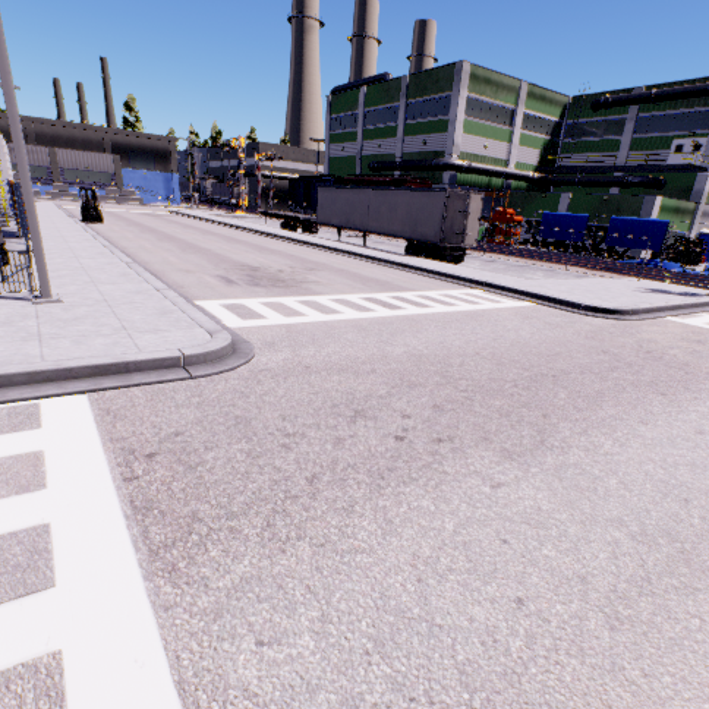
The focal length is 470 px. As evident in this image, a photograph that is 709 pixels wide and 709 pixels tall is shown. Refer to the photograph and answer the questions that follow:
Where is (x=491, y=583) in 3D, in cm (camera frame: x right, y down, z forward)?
(107, 179, 345)

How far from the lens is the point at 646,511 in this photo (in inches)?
175

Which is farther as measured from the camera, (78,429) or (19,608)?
(78,429)

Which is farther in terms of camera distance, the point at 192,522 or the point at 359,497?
the point at 359,497

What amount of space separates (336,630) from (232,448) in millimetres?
2722

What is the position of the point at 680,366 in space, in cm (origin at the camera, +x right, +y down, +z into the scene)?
(694, 27, 954)

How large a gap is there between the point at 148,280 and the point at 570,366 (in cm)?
1102

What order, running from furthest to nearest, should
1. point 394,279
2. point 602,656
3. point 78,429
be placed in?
point 394,279, point 78,429, point 602,656

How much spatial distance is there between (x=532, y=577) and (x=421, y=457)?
198cm

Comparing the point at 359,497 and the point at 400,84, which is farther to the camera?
the point at 400,84

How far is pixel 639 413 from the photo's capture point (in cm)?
692

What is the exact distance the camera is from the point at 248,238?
1294 inches

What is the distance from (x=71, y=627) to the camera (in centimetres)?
299

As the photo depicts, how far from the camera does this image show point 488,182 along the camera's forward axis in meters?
49.1

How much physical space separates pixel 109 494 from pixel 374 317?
8612 mm

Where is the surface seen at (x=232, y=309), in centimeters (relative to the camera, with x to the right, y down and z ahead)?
(-299, -106, 1198)

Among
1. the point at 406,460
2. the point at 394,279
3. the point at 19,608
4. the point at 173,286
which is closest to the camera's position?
the point at 19,608

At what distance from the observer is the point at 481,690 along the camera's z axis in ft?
8.58

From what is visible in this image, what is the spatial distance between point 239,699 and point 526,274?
25692 mm

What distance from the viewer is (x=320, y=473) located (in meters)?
4.88

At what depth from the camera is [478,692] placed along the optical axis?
2.61 meters

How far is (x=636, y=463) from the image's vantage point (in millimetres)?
5403

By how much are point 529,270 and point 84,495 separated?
26.0 metres
